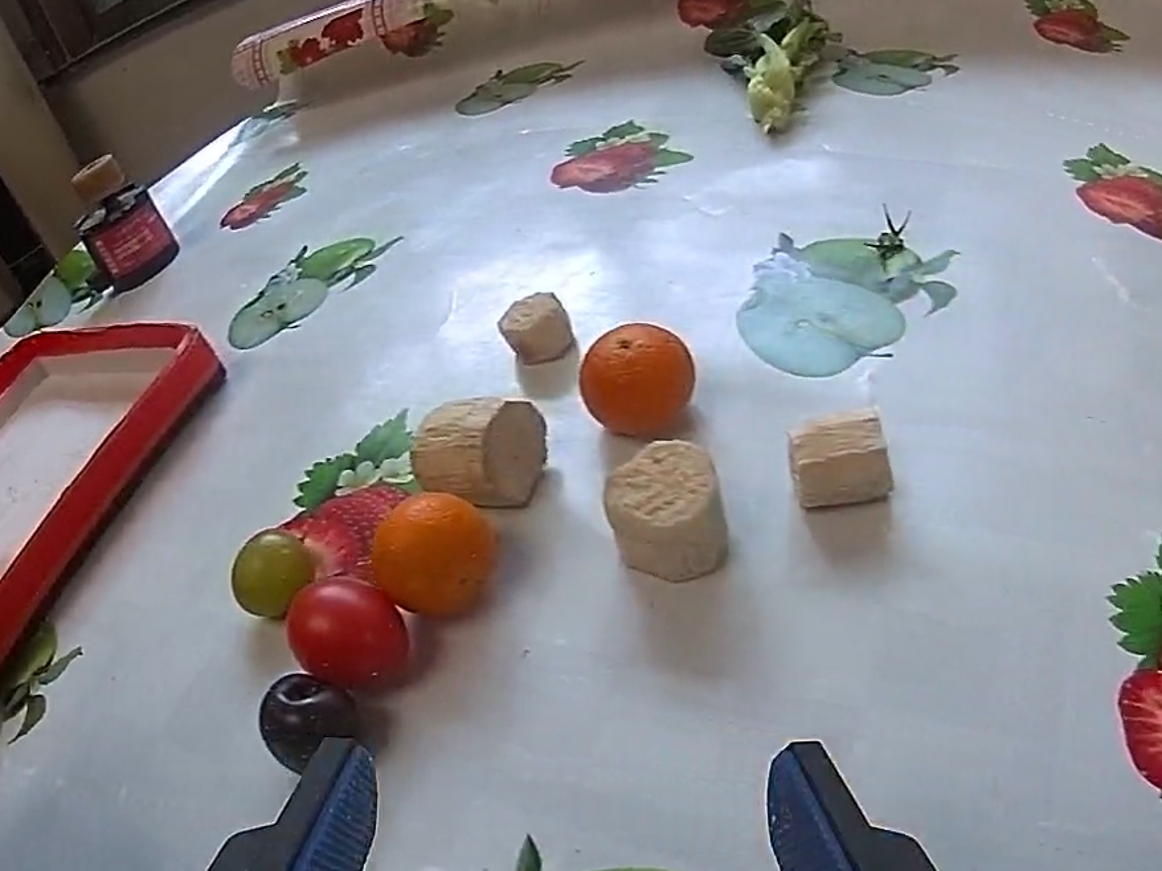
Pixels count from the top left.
> If the image centre were the origin and the x-axis pointed left, would the red-labelled jar at x=122, y=228's x value be negative or positive?
positive
> Picture this frame reflected across its horizontal center line. On which side of the beige cork-like block at x=666, y=520, left or right, does the red-labelled jar at x=122, y=228 land?
left
> Moving at the same steady speed straight from the camera, which could the gripper reach first, the red-labelled jar at x=122, y=228 or the beige cork-like block at x=666, y=520?
the beige cork-like block
